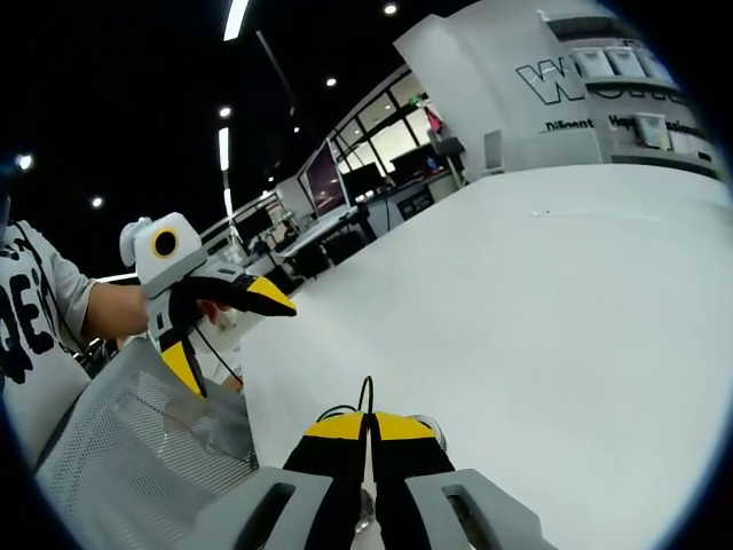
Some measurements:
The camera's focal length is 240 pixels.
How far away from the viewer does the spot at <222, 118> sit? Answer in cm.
around 190.1 cm
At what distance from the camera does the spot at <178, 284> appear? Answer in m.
around 0.188 m
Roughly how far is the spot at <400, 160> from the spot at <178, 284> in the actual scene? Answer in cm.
around 311.3 cm
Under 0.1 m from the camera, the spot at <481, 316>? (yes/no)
no
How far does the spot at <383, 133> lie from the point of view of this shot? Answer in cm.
around 324.8 cm
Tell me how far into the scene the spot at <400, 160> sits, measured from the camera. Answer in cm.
around 274.9 cm
